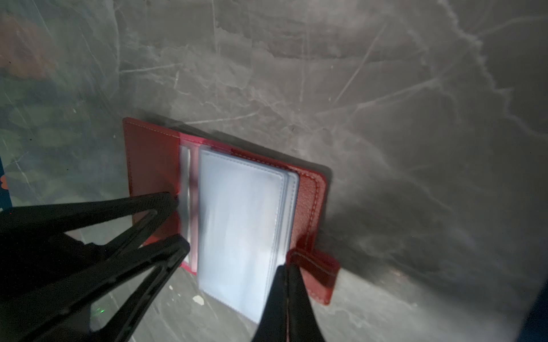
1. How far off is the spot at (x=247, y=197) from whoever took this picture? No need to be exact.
11 centimeters.
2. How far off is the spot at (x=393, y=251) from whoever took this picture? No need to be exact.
9 centimeters.
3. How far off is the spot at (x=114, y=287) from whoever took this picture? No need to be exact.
9 centimeters.
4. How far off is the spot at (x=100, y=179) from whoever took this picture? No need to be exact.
20 centimeters.
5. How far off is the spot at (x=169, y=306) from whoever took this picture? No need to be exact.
18 centimeters.
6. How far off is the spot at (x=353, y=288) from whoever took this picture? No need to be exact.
10 centimeters.
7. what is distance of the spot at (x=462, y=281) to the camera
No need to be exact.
8 centimeters.
